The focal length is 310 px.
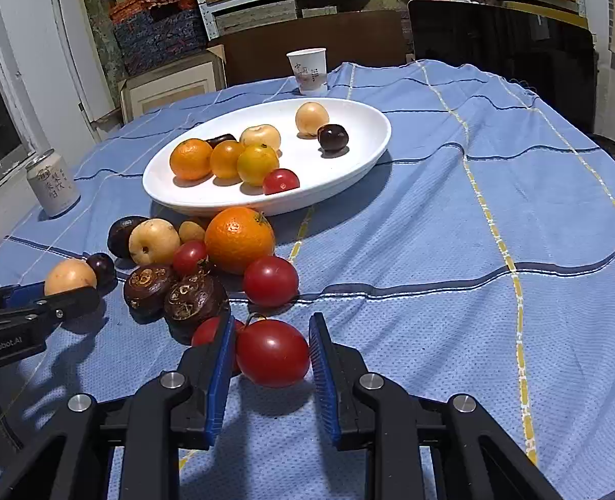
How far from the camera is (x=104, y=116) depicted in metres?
1.308

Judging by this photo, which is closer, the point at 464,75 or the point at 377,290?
the point at 377,290

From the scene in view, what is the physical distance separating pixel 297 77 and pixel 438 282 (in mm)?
483

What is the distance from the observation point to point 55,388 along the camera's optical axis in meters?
0.142

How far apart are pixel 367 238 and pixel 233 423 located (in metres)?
0.141

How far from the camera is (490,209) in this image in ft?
0.713

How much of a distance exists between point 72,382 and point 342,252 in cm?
20.3

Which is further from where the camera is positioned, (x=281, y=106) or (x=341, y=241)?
(x=281, y=106)

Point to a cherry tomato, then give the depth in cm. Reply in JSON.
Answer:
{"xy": [272, 352], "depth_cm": 11.8}

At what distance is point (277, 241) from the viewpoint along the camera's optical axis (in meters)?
0.230

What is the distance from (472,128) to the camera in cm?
30.7

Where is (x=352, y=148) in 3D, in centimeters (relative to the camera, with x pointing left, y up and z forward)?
(-4.7, 10.2, 30.5)

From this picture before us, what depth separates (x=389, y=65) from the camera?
1159 millimetres

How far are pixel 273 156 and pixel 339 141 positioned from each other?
7.5cm

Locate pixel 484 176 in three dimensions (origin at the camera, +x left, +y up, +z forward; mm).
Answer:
(-165, 65, 251)

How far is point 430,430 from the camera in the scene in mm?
66

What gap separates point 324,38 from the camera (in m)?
1.136

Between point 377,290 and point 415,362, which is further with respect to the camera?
point 377,290
